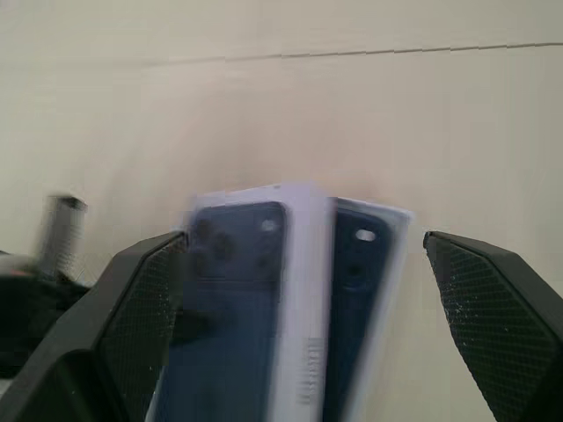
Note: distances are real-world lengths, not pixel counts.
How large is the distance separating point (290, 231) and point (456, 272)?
9.0 cm

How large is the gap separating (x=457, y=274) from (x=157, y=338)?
7.3 centimetres

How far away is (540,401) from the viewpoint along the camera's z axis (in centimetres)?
6.1

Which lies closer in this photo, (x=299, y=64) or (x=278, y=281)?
(x=278, y=281)

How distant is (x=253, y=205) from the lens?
7.11 inches

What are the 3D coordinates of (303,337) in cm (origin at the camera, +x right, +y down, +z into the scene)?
(1.2, 5.5, 15.1)

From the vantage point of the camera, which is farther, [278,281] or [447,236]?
[278,281]

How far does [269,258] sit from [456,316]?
0.308 ft

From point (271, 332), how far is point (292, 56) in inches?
8.63

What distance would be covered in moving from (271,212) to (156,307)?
0.10 meters

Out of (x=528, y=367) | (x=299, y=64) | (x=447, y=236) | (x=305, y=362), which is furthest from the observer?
(x=299, y=64)

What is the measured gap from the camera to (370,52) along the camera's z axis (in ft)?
0.83

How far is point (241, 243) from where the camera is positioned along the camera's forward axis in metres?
0.18

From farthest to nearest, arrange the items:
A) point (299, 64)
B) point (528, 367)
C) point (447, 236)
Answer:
point (299, 64)
point (447, 236)
point (528, 367)

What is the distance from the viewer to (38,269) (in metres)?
0.16

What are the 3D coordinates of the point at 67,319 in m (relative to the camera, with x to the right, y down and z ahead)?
(-0.037, 0.019, 0.061)

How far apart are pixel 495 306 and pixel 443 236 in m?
0.03

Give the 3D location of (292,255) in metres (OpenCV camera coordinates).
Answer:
(0.007, 0.021, 0.163)

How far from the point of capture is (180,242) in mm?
96

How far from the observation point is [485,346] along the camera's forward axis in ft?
0.24

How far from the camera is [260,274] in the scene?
0.17m

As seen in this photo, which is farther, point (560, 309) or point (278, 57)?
point (278, 57)

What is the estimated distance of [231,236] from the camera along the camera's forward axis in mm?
180
